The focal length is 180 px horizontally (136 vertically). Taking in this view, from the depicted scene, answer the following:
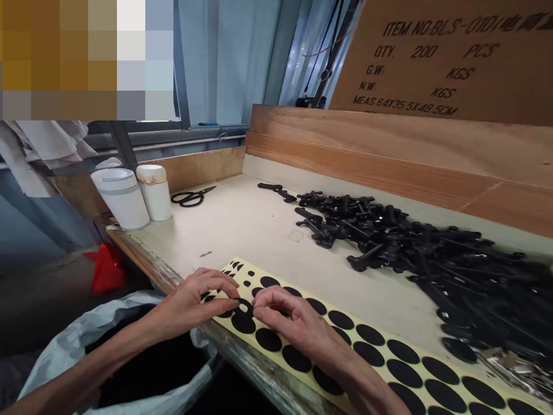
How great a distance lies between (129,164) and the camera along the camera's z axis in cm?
35.3

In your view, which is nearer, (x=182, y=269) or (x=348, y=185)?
(x=182, y=269)

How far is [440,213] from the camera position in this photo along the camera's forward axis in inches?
23.02

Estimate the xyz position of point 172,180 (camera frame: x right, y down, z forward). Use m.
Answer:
(-0.331, -0.114, 0.519)

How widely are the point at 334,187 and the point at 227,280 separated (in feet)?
1.800

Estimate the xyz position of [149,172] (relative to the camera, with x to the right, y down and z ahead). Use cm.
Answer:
(-26.9, -10.1, 33.4)

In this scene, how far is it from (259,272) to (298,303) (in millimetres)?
138

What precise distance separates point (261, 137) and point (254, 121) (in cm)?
7.7

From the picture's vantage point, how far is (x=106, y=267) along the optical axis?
1.643 feet

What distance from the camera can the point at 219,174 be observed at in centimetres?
71.0

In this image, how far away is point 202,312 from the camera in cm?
19.9

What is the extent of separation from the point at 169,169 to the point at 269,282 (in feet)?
1.566

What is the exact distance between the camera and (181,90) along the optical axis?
1.595ft

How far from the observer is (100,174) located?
27.9 centimetres

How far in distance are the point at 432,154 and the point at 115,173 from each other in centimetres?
70.7

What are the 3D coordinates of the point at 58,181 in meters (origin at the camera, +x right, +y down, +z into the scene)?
(-0.440, -0.072, 0.280)

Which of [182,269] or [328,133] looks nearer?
[182,269]

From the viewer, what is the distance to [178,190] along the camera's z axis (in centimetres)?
57.4

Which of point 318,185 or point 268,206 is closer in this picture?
point 268,206

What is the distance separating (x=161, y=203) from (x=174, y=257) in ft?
0.609

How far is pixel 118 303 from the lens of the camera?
35.7cm
